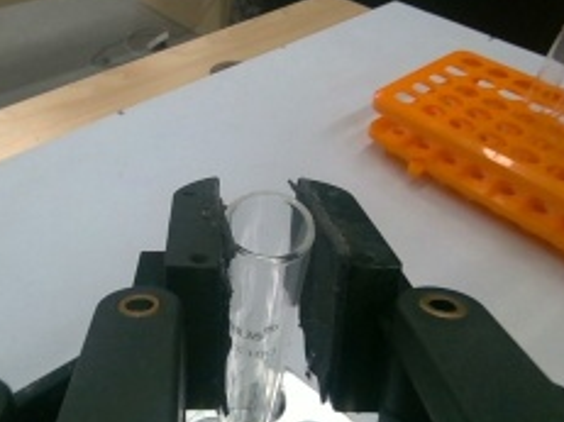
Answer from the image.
how far apart pixel [352, 240] and pixel [108, 125]
Give it in mm.
about 375 mm
the camera and pixel [62, 52] less than 1000 mm apart? Return a boolean.
false
distance from camera to pixel [218, 20]? Give it in mm.
about 1881 mm
Need to know how much deeper pixel [108, 125] is than pixel [264, 325]. Give it in mm.
about 323 mm
What's the distance from my viewpoint to pixel [125, 359]? Give it in mm.
about 61 mm
What's nearer the camera in this picture, pixel [352, 240] or pixel [470, 154]?
pixel [352, 240]
